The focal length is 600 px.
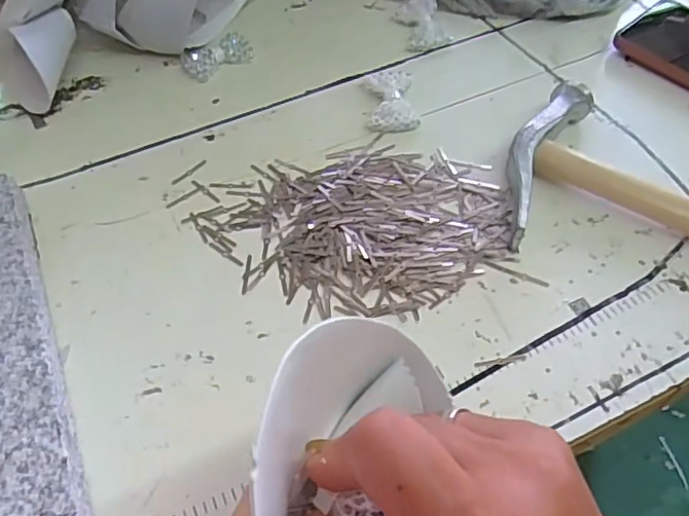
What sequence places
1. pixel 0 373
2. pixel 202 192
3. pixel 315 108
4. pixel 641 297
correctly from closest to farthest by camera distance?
pixel 0 373, pixel 641 297, pixel 202 192, pixel 315 108

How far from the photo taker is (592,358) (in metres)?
0.334

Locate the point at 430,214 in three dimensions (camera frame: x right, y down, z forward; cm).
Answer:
(5.6, -2.9, 39.6)

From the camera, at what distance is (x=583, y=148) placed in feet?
1.414

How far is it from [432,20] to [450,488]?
43.5cm

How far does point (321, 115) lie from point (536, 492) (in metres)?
0.353

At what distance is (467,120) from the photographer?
0.447 meters

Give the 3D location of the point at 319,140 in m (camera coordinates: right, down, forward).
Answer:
(-0.018, -0.086, 0.442)

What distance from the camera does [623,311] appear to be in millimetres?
349

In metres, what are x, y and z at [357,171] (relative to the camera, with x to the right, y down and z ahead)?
(0.009, -0.060, 0.419)

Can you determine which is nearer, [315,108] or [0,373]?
[0,373]

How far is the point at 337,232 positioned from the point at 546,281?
131mm

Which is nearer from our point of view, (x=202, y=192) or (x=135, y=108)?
(x=202, y=192)

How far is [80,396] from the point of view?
32.9 centimetres

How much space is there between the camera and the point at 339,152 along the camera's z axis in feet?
1.426

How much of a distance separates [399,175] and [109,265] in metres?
0.199

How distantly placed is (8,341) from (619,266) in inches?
13.83

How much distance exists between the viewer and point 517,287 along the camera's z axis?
362mm

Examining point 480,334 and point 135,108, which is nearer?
point 480,334

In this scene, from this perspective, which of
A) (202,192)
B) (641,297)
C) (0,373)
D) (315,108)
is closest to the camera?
(0,373)

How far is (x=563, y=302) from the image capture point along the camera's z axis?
355 mm

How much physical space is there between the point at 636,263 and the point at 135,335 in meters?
0.303

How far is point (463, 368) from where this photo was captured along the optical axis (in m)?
0.333
